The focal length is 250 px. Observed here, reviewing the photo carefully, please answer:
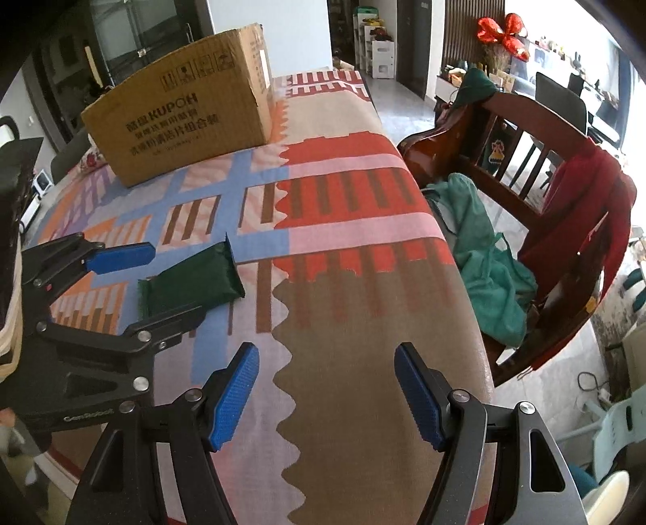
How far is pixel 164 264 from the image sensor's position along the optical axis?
17.8cm

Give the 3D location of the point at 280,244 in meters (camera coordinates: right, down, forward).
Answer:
(-0.033, -0.024, 0.175)

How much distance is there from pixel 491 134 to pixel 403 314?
0.430 m

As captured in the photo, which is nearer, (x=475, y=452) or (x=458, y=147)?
(x=475, y=452)

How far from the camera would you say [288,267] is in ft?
0.543

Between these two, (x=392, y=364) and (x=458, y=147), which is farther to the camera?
(x=458, y=147)

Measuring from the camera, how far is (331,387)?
0.409 ft

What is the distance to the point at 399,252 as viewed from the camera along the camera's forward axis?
0.164 meters

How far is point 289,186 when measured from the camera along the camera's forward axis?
0.686 feet

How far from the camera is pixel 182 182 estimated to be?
239 millimetres

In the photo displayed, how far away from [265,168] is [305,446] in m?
0.237

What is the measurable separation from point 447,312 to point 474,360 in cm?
3.5

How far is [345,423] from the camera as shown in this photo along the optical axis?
11.4cm

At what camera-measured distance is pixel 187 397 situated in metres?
0.070

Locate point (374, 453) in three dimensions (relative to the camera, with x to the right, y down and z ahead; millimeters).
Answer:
(25, 91, 104)

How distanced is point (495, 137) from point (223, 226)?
0.500m

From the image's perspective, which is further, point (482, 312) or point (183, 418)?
point (482, 312)
